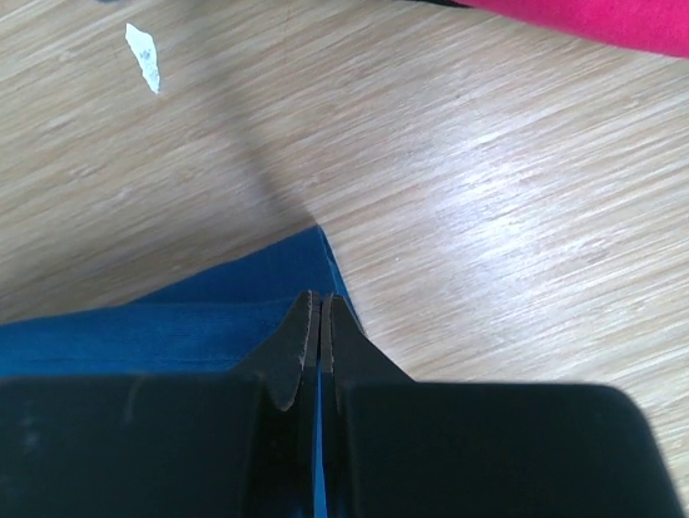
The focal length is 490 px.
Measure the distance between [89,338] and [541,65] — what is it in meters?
0.224

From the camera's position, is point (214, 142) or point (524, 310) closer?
point (214, 142)

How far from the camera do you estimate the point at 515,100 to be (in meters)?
0.214

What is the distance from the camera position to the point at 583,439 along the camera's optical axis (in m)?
0.033

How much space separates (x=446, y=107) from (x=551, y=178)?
59 millimetres

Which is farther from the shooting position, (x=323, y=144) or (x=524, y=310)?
(x=524, y=310)

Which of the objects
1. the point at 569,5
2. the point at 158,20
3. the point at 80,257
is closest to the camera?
the point at 569,5

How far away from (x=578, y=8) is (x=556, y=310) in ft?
0.450

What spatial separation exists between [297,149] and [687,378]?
0.227 meters

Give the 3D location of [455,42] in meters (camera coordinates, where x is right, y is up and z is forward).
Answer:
(0.047, 0.092, 0.207)

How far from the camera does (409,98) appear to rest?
212 millimetres

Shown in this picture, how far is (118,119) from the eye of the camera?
211 mm

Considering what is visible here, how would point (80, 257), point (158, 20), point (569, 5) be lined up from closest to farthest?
point (569, 5) < point (158, 20) < point (80, 257)

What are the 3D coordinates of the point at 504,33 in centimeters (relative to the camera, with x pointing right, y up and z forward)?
(6.8, 9.6, 20.6)

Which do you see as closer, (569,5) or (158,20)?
(569,5)

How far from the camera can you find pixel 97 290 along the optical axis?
23.2 cm

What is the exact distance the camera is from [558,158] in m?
0.221

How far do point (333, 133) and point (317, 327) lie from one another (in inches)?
4.93

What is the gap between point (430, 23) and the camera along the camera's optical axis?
204 mm

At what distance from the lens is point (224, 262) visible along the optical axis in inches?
9.07

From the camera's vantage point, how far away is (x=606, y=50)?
0.209 m

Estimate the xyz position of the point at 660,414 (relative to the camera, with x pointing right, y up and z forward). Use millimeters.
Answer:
(164, -81, 259)

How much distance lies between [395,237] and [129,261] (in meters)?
0.126
